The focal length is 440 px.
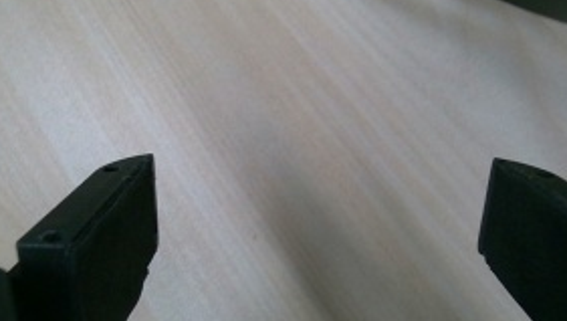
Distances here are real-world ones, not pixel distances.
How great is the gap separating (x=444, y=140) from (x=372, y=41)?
0.040 meters

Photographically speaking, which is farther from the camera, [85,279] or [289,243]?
[289,243]

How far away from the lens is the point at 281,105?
5.79 inches

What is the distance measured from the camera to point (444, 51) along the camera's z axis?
5.63 inches

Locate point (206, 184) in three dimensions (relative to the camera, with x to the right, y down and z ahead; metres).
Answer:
(-0.026, 0.008, 0.148)

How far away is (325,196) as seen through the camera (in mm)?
144

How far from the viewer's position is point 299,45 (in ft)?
0.485

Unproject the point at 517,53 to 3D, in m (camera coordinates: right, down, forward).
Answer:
(0.075, -0.034, 0.140)

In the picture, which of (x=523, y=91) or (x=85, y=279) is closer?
(x=85, y=279)

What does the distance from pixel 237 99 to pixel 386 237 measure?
6.7cm

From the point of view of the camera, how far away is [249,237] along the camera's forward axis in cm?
14.5

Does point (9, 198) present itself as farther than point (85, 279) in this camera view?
Yes

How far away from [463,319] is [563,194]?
7.4 centimetres

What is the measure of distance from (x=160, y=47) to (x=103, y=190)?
0.087 meters

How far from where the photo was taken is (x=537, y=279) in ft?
0.261

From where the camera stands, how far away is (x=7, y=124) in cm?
15.6

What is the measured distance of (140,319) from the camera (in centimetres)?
14.6

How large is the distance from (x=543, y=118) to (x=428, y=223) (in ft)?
0.160

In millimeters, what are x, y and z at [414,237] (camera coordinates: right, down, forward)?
(41, 24, 140)

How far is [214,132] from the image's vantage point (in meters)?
0.149

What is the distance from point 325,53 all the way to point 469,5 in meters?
0.049
